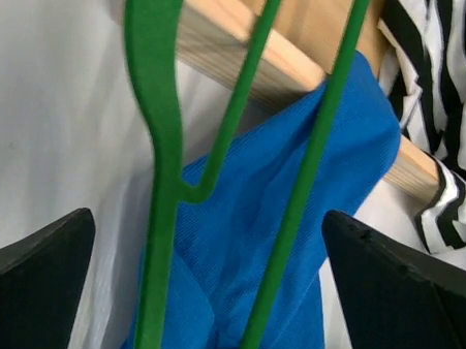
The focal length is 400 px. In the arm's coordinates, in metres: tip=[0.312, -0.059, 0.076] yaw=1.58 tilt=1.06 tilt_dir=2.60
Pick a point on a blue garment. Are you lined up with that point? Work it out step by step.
Blue garment: at (227, 232)
Where the gripper would land if lowered straight down: (118, 204)
Gap right in the image ≈ 0.049 m
Gap up in the image ≈ -0.016 m
Image right, in the arm's axes = (cos(yaw), sin(yaw)) = (cos(1.58), sin(1.58)) = (-0.009, 1.000)
Image up, in the arm's axes = (-sin(yaw), cos(yaw)) = (-1.000, -0.009)
Move = gap right · image right + gap up · image up = 0.049 · (-0.009, 1.000) + (-0.016) · (-1.000, -0.009) = (0.016, 0.049) m
Target = tip + move = (0.312, -0.059) + (0.016, 0.049) = (0.328, -0.010) m
Distance to move = √(0.016² + 0.049²) = 0.052 m
Lined up (within 0.02 m)? 0.052 ≥ 0.02, so no
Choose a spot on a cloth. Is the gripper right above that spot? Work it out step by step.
Cloth: at (464, 18)
Where the gripper would land if lowered straight down: (118, 204)
Gap right in the image ≈ 0.342 m
Gap up in the image ≈ 0.162 m
Image right, in the arm's axes = (cos(yaw), sin(yaw)) = (cos(1.58), sin(1.58)) = (-0.009, 1.000)
Image up, in the arm's axes = (-sin(yaw), cos(yaw)) = (-1.000, -0.009)
Move = gap right · image right + gap up · image up = 0.342 · (-0.009, 1.000) + 0.162 · (-1.000, -0.009) = (-0.165, 0.341) m
Target = tip + move = (0.312, -0.059) + (-0.165, 0.341) = (0.147, 0.282) m
Distance to move = √((-0.165)² + 0.341²) = 0.379 m
Lined up (within 0.02 m)? 0.379 ≥ 0.02, so no
